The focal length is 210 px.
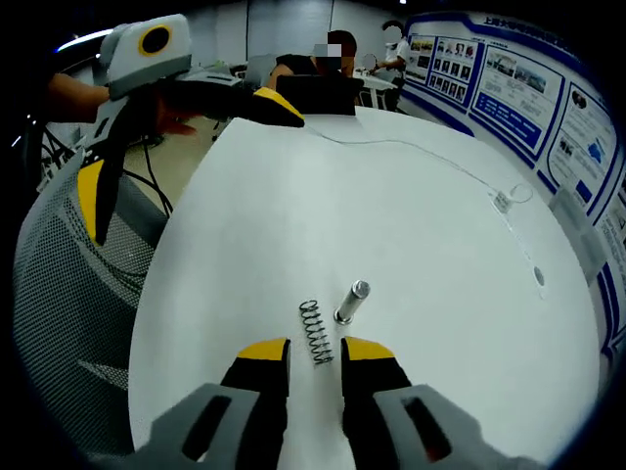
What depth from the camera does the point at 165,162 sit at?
1.743 metres

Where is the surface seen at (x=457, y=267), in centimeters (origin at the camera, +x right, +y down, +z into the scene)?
(16.8, 3.0, 20.4)

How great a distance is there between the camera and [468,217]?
0.266m

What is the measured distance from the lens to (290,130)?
399 millimetres

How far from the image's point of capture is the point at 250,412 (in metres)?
0.048

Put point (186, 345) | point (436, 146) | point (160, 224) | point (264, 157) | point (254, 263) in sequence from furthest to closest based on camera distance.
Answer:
1. point (436, 146)
2. point (264, 157)
3. point (160, 224)
4. point (254, 263)
5. point (186, 345)

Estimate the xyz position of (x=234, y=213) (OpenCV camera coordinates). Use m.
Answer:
(-0.098, -0.034, 0.230)

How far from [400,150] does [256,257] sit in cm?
36.7

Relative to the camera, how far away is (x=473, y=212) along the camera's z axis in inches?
10.90

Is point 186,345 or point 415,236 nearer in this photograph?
point 186,345

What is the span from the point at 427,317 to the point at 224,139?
1.521 feet

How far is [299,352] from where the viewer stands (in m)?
0.144

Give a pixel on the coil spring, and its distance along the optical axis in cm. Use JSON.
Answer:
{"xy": [314, 332], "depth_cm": 15.1}

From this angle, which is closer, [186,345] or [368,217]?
[186,345]

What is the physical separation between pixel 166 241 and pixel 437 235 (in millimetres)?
336

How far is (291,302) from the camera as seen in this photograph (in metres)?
0.170

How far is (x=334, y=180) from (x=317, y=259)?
13.6 centimetres

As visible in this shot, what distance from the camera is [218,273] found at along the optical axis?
0.592ft
